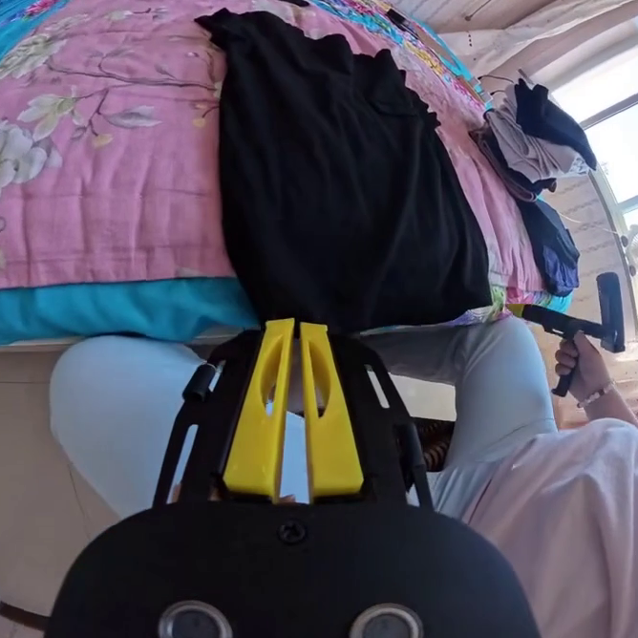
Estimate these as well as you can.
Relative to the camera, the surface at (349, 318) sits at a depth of 0.324 m.
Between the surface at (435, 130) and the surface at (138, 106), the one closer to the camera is the surface at (138, 106).
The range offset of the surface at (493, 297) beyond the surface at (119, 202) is 0.327 m.
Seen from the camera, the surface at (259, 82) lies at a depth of 0.275 m.
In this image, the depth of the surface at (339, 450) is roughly 0.068 m.
